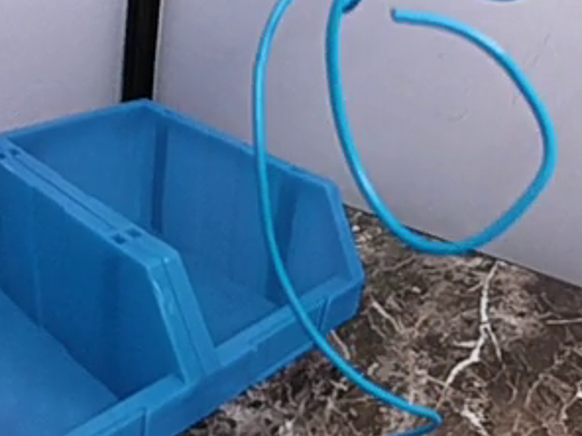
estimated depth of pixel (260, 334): 15.5 inches
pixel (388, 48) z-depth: 26.7 inches
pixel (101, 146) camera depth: 20.4 inches
